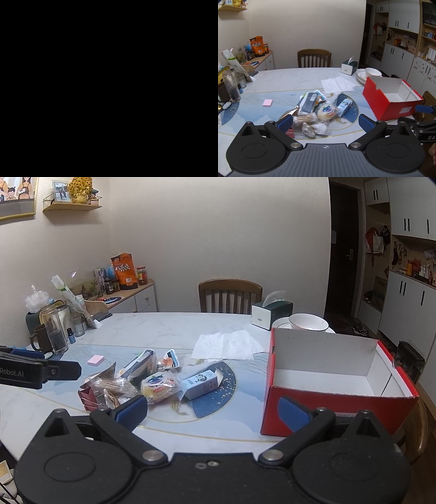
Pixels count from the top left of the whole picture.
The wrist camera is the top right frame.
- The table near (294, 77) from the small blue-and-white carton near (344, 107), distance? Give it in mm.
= 409
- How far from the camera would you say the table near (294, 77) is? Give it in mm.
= 655
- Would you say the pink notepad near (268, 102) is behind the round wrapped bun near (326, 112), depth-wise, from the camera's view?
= Yes.
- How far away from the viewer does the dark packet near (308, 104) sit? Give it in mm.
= 370
